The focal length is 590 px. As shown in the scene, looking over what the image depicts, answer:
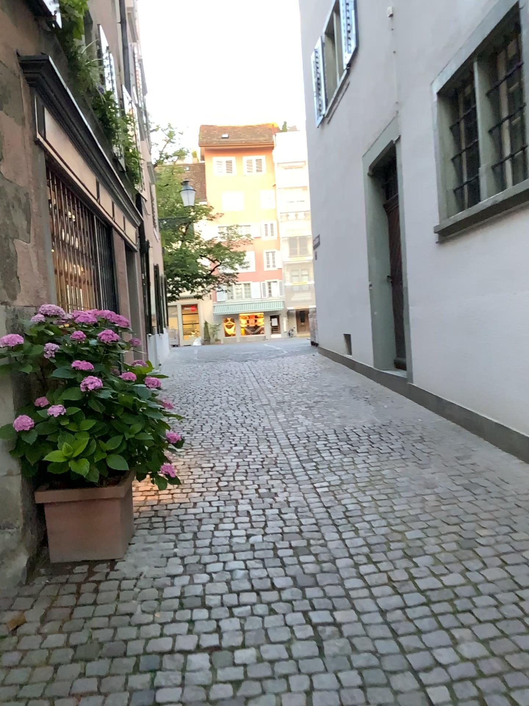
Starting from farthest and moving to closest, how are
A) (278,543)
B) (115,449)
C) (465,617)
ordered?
(278,543)
(115,449)
(465,617)

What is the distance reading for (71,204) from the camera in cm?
428

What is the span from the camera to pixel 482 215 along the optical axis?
4.56 m

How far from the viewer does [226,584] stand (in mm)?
2719

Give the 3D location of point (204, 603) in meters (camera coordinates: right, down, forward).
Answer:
(-0.26, 1.13, 2.56)

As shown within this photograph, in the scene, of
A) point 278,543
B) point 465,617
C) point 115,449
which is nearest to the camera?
point 465,617

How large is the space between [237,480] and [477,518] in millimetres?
1707

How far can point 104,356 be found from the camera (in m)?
3.13

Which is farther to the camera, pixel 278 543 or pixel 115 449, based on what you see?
pixel 278 543

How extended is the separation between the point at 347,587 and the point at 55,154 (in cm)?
311

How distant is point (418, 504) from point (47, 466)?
7.03 feet

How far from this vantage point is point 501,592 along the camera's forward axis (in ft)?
8.16

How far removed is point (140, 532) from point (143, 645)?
1.12m

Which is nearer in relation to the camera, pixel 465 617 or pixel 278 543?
pixel 465 617

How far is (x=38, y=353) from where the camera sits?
275 centimetres

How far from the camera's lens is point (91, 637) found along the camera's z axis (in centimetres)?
234

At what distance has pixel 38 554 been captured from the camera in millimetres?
2955

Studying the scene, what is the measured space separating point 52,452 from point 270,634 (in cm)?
125

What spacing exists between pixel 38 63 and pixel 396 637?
135 inches

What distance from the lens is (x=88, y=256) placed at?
465 cm

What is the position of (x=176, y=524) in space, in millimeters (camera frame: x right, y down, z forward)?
(-515, 1058, 3469)

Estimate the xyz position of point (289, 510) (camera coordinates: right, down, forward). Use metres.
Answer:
(0.16, 1.02, 3.62)
